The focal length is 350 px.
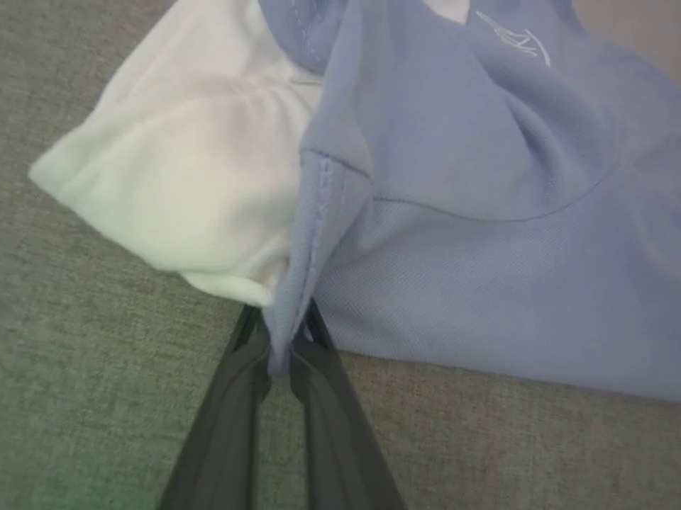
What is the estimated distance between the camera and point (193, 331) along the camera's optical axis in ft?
0.30

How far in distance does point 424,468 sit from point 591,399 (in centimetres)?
7.3

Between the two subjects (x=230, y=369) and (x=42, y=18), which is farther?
(x=42, y=18)

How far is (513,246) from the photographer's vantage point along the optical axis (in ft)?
0.45

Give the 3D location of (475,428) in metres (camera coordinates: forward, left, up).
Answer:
(0.118, -0.043, -0.055)

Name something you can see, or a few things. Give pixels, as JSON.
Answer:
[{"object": "white collar", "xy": [181, 171]}, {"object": "garment", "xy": [479, 213]}]

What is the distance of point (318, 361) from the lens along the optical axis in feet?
0.24

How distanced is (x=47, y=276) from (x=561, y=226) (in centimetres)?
17.6

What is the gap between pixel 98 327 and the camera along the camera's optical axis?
0.273ft

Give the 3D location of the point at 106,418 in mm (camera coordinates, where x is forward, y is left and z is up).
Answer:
(81, 58, -42)

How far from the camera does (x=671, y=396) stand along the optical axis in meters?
0.15

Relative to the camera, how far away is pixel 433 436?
11.3 centimetres

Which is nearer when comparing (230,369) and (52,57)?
(230,369)

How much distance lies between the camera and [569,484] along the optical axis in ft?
0.41

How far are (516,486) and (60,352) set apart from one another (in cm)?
14.2

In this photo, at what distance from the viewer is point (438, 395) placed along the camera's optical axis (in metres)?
0.12

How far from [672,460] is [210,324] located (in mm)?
185
